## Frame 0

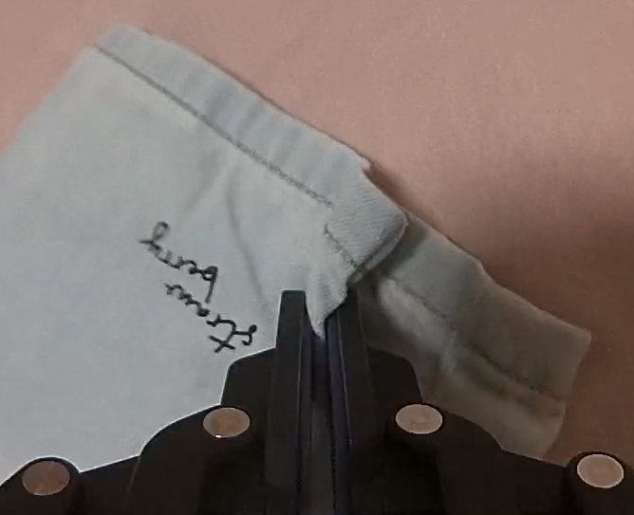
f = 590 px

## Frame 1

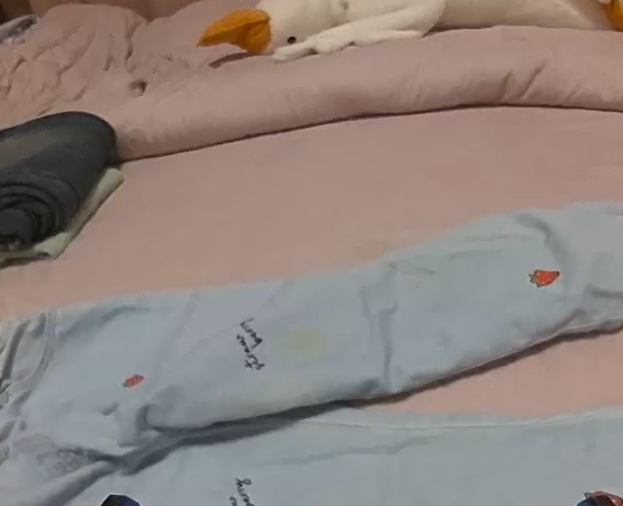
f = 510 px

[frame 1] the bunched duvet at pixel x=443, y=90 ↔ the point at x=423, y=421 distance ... 18.8 in.
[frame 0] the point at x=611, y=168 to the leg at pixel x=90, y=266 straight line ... 5.1 in.
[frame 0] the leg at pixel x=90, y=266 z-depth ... 5.9 in.
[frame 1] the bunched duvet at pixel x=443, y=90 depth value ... 24.3 in.
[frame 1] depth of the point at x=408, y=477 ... 9.3 in.
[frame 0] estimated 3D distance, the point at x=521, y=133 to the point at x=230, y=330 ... 3.0 in.
